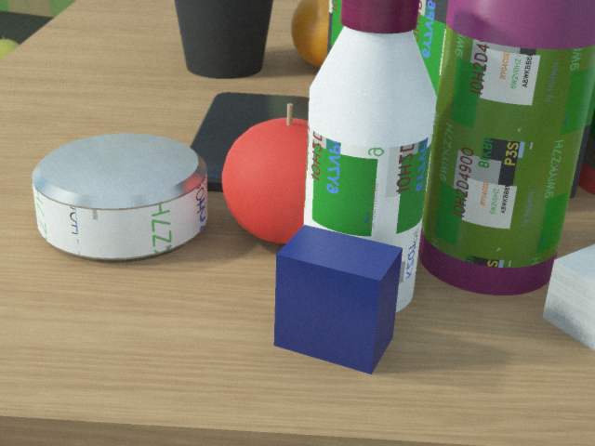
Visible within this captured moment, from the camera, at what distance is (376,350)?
320 millimetres

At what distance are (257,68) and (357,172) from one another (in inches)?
13.61

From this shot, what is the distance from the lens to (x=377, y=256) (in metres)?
0.316

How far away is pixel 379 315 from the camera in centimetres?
31.1

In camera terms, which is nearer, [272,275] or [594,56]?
[594,56]

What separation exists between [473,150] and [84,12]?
563 millimetres

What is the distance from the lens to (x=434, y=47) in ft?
1.533

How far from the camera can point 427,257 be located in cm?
39.0

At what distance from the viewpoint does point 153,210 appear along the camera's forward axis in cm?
37.7

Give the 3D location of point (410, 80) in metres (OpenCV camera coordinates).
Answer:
(0.043, -0.055, 0.314)

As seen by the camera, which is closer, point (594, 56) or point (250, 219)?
point (594, 56)

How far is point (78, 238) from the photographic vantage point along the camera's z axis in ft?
1.245

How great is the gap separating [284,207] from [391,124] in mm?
83

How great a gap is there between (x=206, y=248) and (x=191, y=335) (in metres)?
0.073

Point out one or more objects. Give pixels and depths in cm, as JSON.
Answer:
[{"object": "block", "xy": [337, 297], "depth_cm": 31.2}, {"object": "can", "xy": [121, 197], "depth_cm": 37.2}]

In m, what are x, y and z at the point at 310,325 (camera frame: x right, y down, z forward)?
(0.005, 0.041, 0.323)

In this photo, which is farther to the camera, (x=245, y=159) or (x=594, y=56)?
(x=245, y=159)

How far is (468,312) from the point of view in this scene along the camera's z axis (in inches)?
14.23
